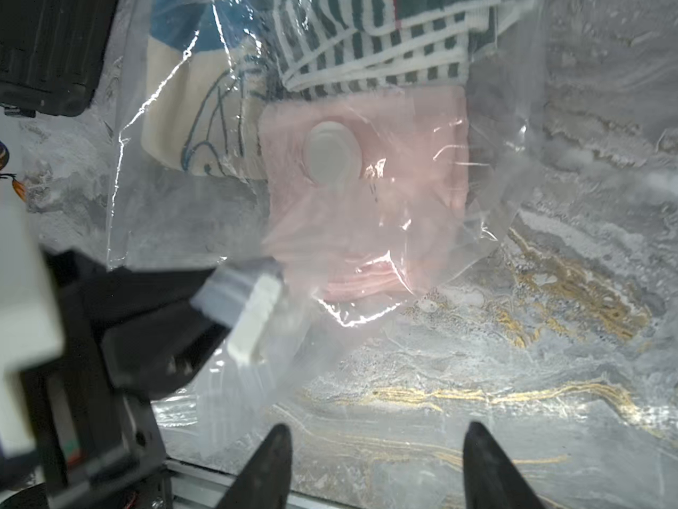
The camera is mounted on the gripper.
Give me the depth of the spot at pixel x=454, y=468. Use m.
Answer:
0.290 m from the camera.
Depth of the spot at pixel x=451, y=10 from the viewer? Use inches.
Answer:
10.5 in.
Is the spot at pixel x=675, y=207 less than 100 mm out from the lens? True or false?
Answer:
False
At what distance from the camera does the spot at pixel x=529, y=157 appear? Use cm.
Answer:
Roughly 24.5 cm.
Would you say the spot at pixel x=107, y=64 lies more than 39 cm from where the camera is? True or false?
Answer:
True
